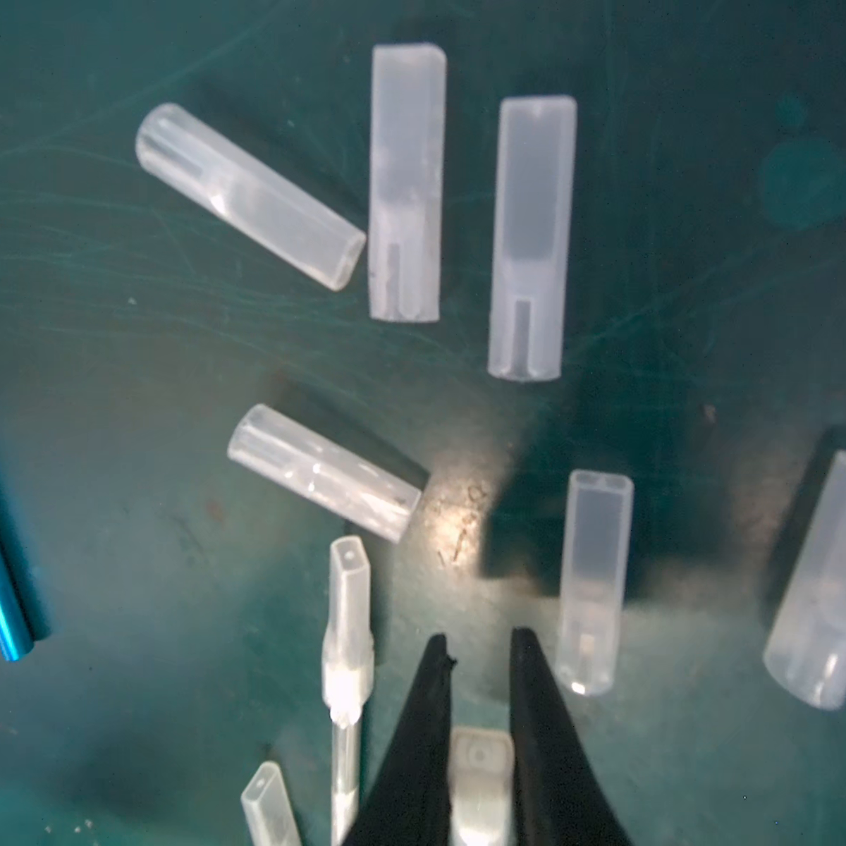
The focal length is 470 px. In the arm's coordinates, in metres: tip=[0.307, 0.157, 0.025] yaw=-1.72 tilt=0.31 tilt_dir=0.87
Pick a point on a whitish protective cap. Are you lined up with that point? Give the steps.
Whitish protective cap: pixel (479, 783)
Where the gripper would land: (492, 609)
Offset right in the picture: about 0.007 m (as if seen from straight overhead; perspective puts the point's pixel left of the landing spot)
Offset up in the picture: about 0.001 m
Picture right, in the arm's axes = (cos(yaw), sin(yaw)) = (cos(-1.72), sin(-1.72)) = (-0.149, -0.989)
Picture up, in the arm's axes = (-sin(yaw), cos(yaw)) = (0.989, -0.149)
Move = offset right * picture right + offset up * picture up = 0.007 * (-0.149, -0.989) + 0.001 * (0.989, -0.149) = (0.000, -0.007) m
New position = tip + move = (0.307, 0.157) + (0.000, -0.007) = (0.307, 0.150) m
Distance to move = sqrt(0.000^2 + (-0.007)^2) = 0.007 m
Lined up (within 0.02 m)? 0.007 < 0.02, so yes
